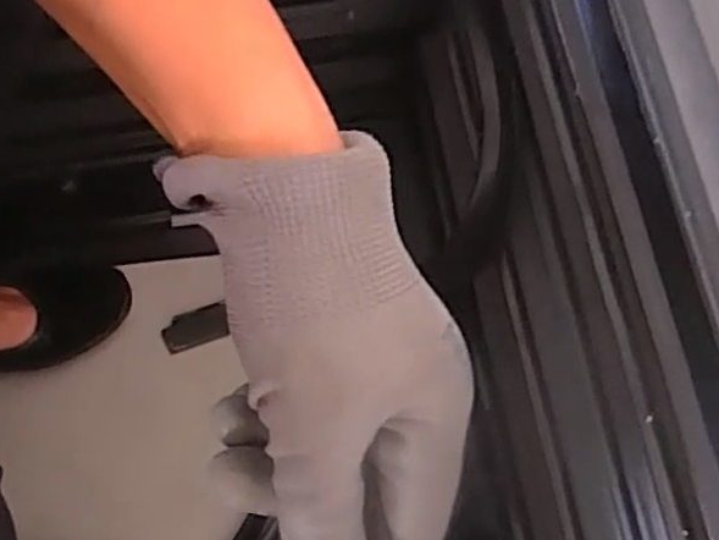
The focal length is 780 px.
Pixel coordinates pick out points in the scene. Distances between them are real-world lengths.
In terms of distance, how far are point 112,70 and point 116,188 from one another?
487mm

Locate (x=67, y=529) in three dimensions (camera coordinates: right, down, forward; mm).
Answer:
(-246, 219, 613)

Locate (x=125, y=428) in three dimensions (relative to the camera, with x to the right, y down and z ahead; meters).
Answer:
(-0.206, 0.139, 0.655)

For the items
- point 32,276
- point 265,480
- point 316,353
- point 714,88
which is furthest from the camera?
point 32,276

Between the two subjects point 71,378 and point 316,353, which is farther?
point 71,378

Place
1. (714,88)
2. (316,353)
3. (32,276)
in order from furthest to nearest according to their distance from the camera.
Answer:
(32,276) → (714,88) → (316,353)

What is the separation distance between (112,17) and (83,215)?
504 millimetres

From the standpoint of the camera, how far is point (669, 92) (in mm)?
383

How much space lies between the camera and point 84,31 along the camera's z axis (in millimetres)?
234

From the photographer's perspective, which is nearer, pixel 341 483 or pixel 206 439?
pixel 341 483

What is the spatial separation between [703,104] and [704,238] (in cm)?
5.8

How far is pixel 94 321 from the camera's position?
64.9 cm

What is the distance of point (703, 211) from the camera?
36.5 cm

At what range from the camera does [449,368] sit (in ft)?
0.736

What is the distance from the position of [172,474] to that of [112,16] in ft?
1.668

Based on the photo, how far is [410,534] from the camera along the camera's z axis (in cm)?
22.9

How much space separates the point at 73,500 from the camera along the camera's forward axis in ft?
2.052

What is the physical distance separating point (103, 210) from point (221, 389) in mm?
195

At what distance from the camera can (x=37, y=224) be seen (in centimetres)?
66.7

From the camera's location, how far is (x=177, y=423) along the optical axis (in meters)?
0.662

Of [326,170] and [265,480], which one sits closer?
[326,170]

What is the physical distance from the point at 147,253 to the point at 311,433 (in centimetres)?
52.8

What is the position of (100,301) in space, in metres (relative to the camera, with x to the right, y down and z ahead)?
(-0.228, 0.027, 0.661)
